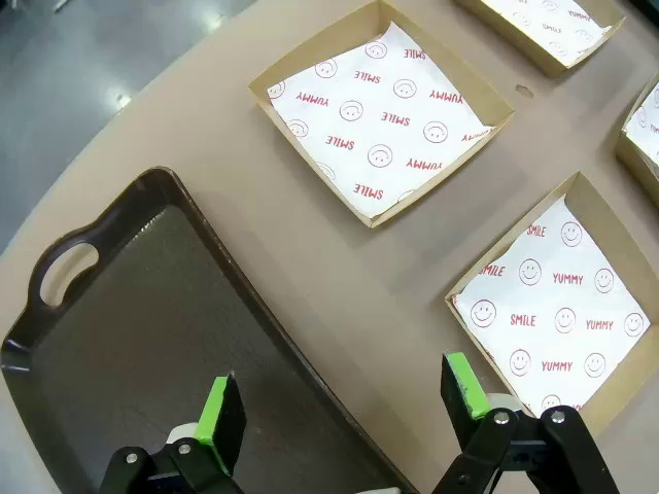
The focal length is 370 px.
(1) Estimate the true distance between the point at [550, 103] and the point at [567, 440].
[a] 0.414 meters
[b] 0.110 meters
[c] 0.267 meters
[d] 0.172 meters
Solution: [c] 0.267 meters
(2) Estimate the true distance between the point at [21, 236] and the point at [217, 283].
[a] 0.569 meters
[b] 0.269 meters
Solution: [b] 0.269 meters
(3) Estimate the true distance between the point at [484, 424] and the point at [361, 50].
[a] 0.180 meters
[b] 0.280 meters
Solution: [b] 0.280 meters
